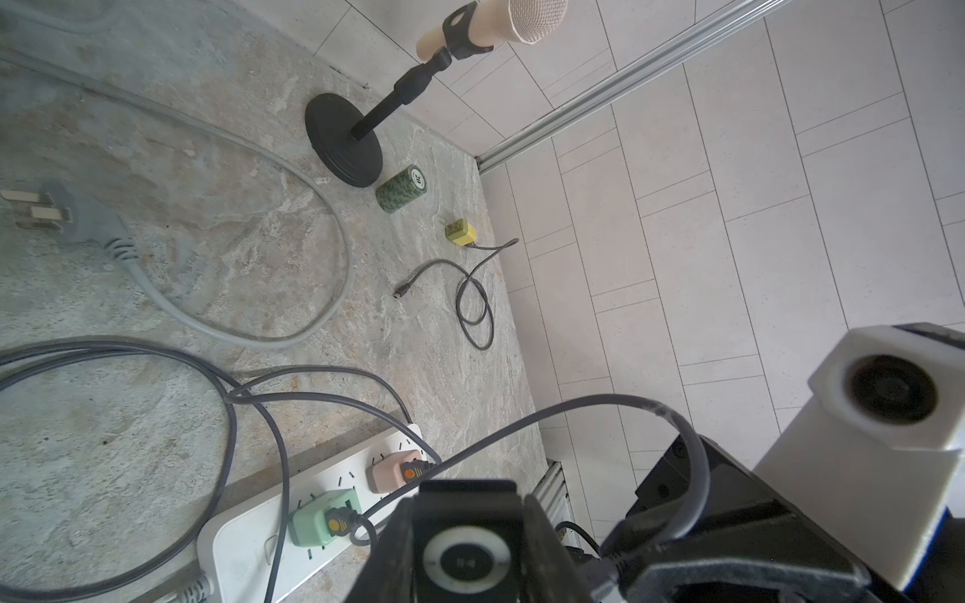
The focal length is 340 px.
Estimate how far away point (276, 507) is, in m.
0.271
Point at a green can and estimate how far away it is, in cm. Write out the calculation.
Location: (403, 187)
Edges: (378, 203), (424, 175)
Size in pixels = √((424 - 378)² + (203 - 175)²) = 54 px
Actual size ≈ 7.5 cm
Distance = focal length · actual size / size in pixels = 340 · 7.5 / 54 = 47.2 cm
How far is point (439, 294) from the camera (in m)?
0.558
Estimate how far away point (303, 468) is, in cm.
32.1
